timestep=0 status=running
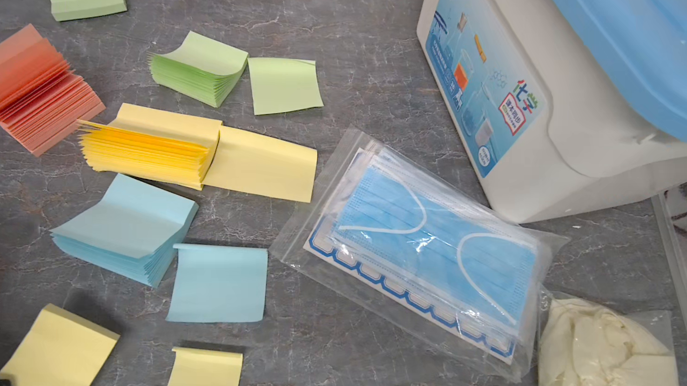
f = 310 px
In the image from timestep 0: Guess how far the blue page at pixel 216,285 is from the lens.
About 27.5 cm from the camera.
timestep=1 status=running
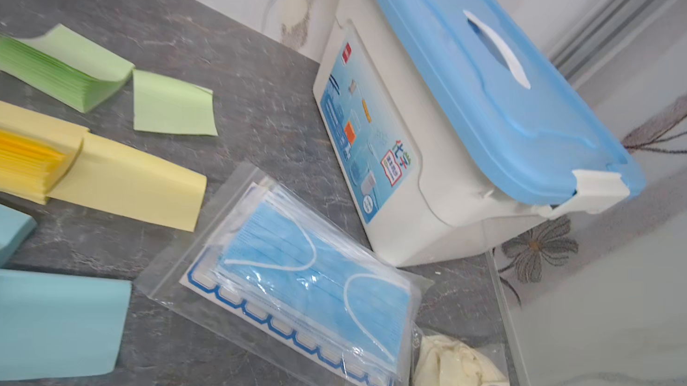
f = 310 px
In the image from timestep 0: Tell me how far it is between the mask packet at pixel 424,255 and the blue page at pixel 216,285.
About 19.0 cm.
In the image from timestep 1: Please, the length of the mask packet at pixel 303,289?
Maybe 23.4 cm.
